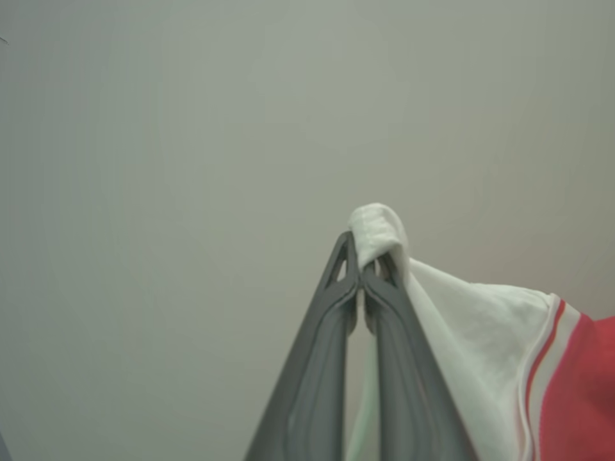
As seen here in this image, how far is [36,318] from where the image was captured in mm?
399

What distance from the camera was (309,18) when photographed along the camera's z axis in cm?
36.8

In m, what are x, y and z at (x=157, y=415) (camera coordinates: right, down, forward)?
(-0.171, 0.213, 0.383)

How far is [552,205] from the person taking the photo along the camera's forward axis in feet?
0.996

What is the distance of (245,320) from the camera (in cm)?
38.8

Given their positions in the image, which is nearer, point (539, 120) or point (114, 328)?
point (539, 120)

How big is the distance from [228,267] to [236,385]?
5.57 inches

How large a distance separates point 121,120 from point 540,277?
0.510 metres

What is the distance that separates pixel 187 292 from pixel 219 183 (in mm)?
136

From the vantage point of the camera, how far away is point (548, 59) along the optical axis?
322mm

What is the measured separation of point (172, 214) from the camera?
393 millimetres

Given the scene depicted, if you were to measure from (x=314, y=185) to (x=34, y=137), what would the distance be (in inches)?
13.29

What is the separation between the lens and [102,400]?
1.256ft

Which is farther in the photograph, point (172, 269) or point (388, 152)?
point (172, 269)

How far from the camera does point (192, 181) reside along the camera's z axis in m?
0.390

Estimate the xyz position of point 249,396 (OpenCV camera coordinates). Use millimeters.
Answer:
(-68, 197, 386)

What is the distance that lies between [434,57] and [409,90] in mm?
51

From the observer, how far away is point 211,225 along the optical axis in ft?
1.286

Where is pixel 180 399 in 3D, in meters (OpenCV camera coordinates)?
(-0.147, 0.198, 0.385)

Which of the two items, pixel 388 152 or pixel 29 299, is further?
pixel 29 299

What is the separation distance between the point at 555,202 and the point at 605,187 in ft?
0.209
